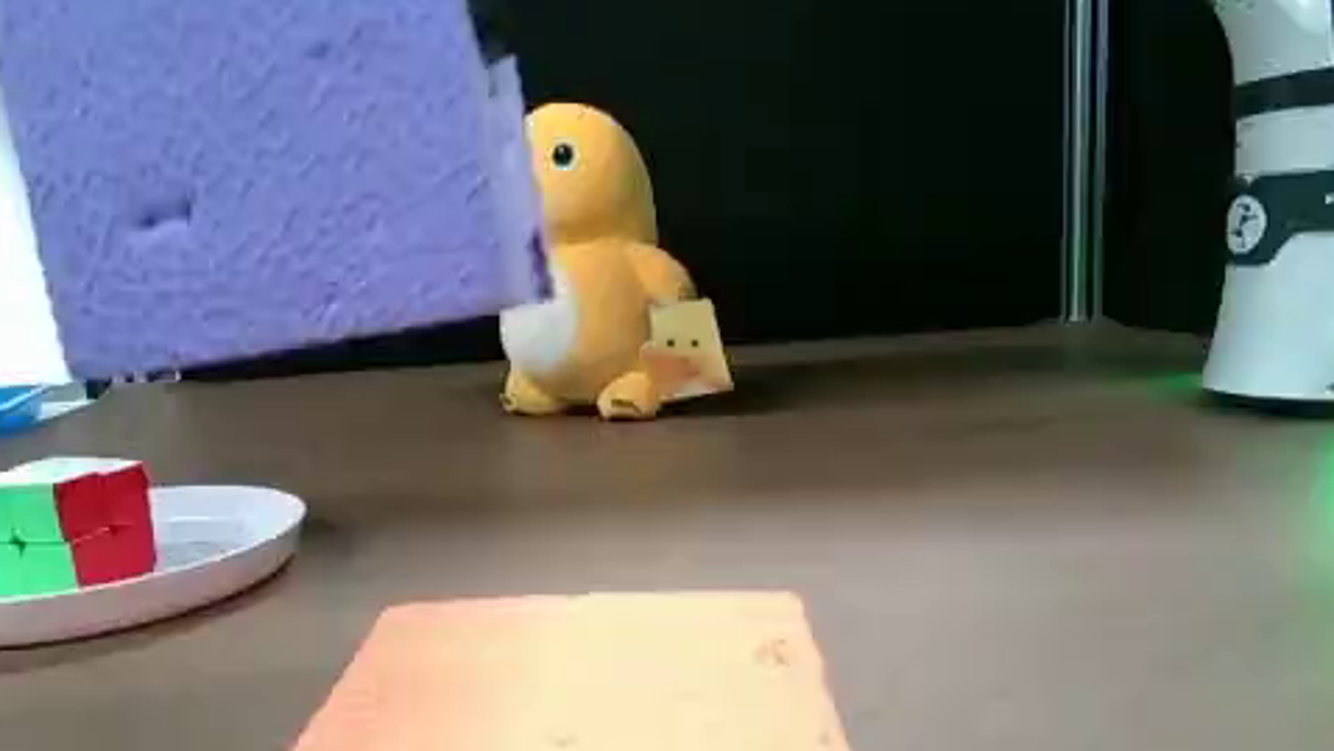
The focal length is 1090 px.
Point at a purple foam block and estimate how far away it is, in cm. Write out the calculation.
Pixel: (274, 160)
Edge pixels: (17, 142), (478, 54)
Apparent size = sqrt((478 - 17)^2 + (142 - 54)^2) = 469 px
Physical size ≈ 9.6 cm
Depth = focal length * physical size / apparent size = 1090 * 9.6 / 469 = 22.3 cm
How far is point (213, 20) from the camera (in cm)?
22.1
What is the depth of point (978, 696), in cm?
31.2
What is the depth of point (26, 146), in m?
0.220
